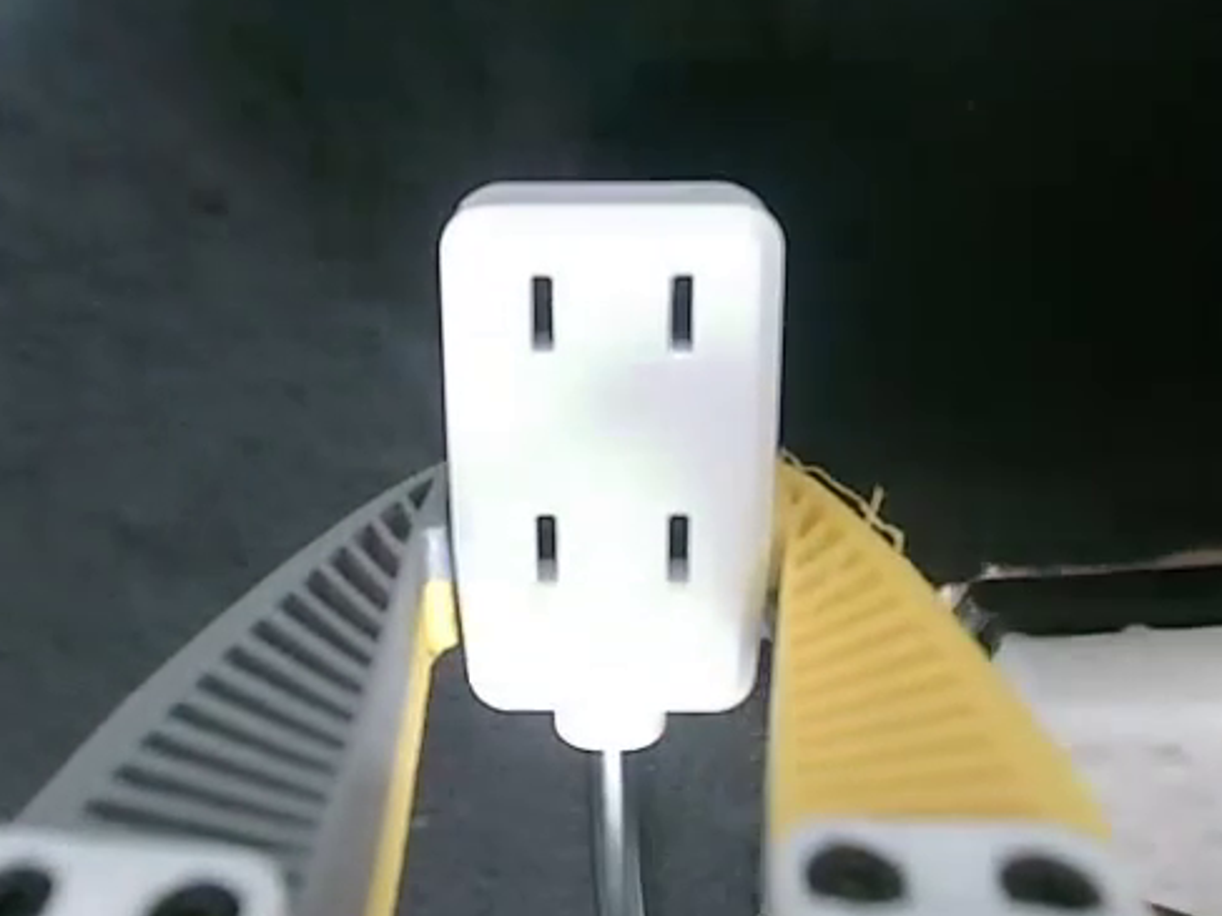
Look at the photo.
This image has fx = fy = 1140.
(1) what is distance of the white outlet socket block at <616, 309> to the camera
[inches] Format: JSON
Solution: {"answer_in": 4.1}
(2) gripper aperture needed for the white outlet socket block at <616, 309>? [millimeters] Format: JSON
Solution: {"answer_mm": 31}
